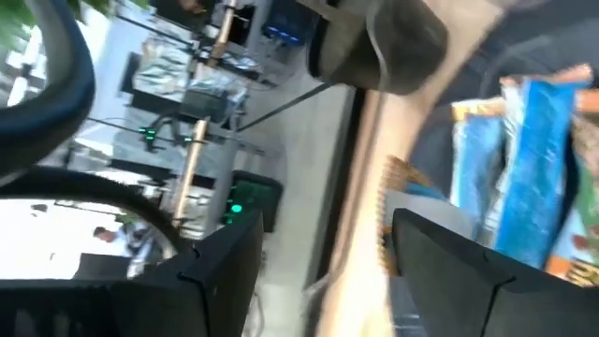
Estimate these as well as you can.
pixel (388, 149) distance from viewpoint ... 0.316 metres.
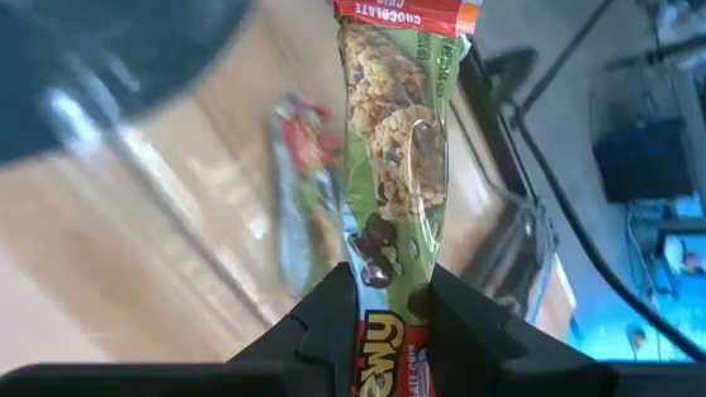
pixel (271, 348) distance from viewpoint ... 0.061 metres.
